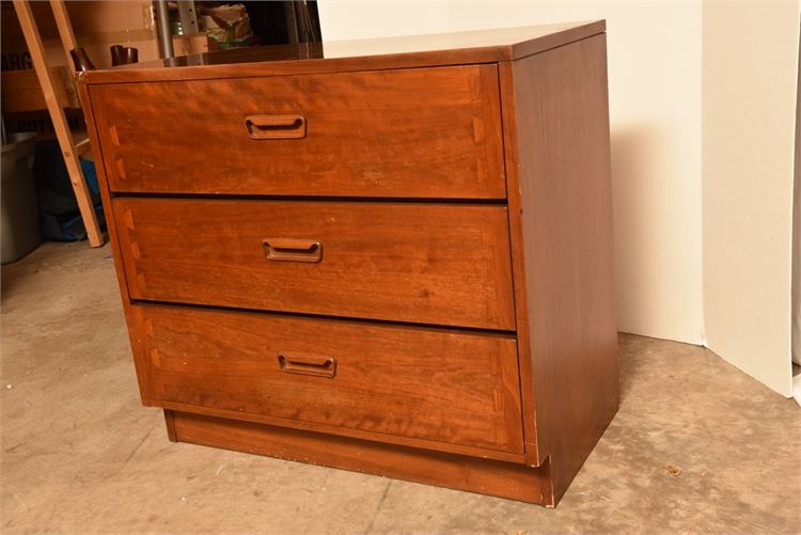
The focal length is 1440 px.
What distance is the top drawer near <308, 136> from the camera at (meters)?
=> It's about 2.557 meters away.
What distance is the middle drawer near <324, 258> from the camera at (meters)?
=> It's about 2.630 meters away.
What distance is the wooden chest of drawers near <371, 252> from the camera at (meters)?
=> It's about 2.576 meters away.
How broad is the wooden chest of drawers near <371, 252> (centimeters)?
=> Approximately 79.9 centimeters.
